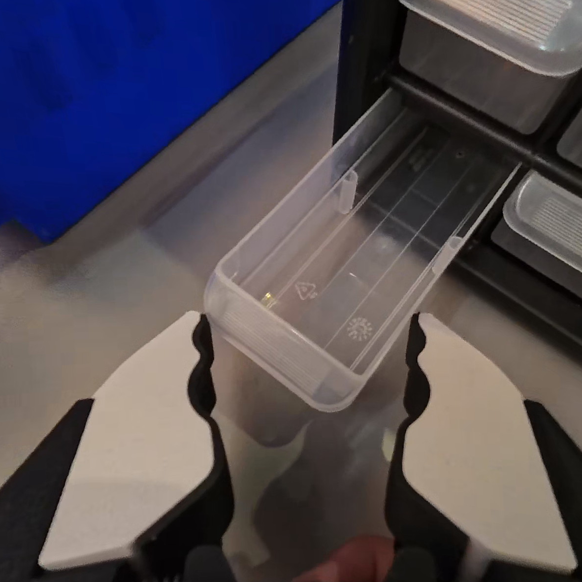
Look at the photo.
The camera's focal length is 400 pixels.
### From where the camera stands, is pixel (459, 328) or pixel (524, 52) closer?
pixel (524, 52)

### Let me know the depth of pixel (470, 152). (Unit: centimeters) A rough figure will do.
17 cm

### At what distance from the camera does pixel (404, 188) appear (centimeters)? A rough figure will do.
18 cm

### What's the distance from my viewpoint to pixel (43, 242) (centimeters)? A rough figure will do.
20 cm

